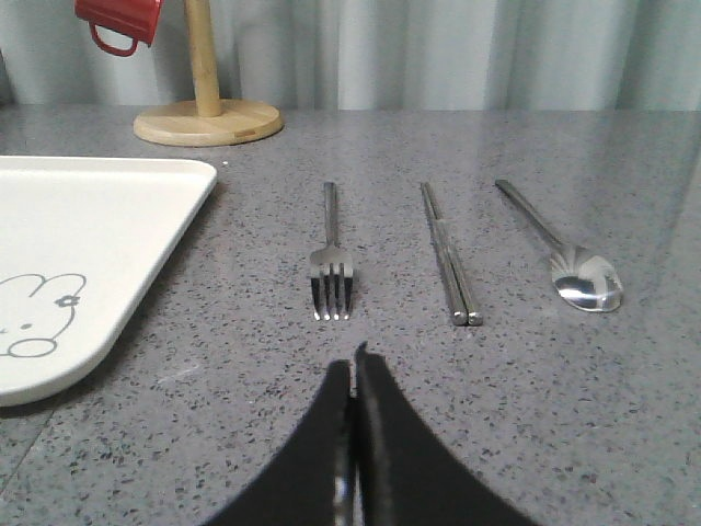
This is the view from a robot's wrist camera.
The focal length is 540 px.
Q1. Say whether the fork located at (330, 263) is left of the gripper.
A1. Yes

Q2. lateral offset of the tray located at (91, 227) from the end effector's fingertips. Answer in a sentence.
A2. I'd say 0.172 m to the left.

Q3. How far is the fork located at (330, 263) beyond where the jaws currently end, along the gripper axis? Tell me briefly.
A3. 0.171 m or so.

Q4. Moving forward 0.6 m along where it's aimed, does the hand stay short of the tray located at (91, 227)?
A4. No

